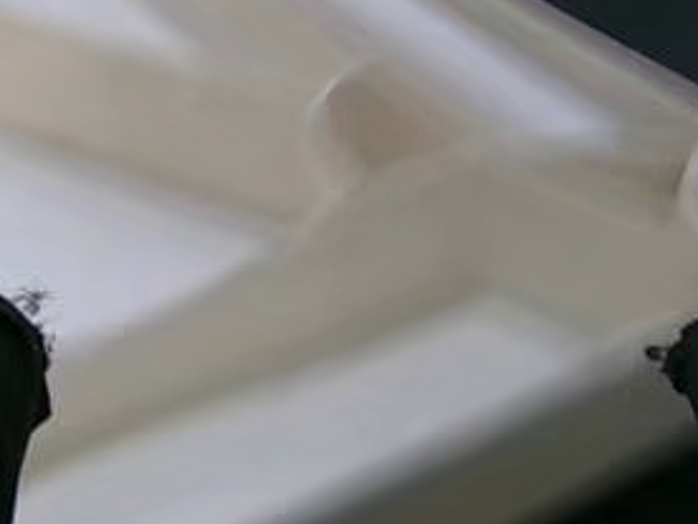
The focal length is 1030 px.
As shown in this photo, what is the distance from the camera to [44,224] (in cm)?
21.1

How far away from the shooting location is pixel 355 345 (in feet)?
0.633

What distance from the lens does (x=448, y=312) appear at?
7.95 inches

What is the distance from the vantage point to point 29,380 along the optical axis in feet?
0.330

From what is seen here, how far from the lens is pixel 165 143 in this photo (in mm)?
217

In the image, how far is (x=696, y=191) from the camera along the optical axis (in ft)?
0.624

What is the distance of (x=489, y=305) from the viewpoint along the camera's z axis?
0.674 feet

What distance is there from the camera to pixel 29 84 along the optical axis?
224mm

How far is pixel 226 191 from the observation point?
0.214 metres
